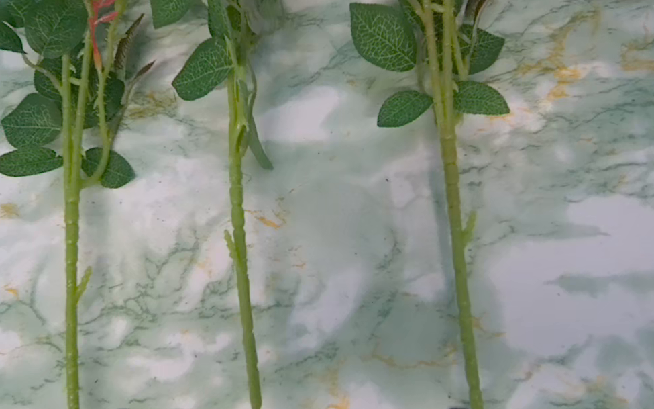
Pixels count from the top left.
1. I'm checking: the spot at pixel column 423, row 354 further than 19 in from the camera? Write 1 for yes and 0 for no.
0
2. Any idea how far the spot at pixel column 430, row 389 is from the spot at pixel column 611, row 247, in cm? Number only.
9.8
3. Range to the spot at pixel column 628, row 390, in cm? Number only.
19.2
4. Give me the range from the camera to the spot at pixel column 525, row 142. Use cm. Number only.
22.8
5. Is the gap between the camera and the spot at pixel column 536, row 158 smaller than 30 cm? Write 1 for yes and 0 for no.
1
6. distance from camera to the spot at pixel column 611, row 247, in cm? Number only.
21.1
